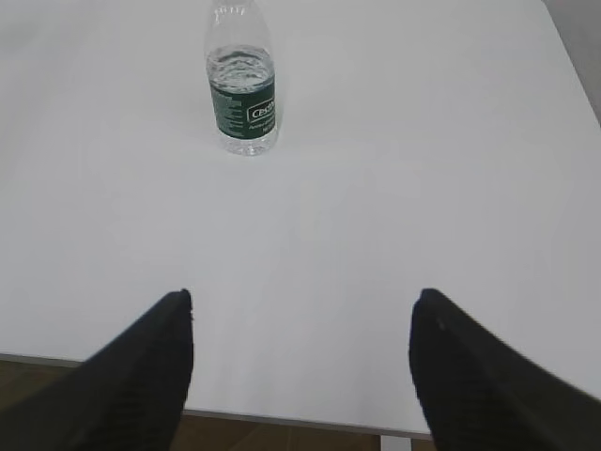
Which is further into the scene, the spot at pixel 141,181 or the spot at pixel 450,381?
the spot at pixel 141,181

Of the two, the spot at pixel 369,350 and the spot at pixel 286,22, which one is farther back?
the spot at pixel 286,22

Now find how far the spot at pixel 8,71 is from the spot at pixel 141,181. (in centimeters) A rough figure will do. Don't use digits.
twenty-five centimetres

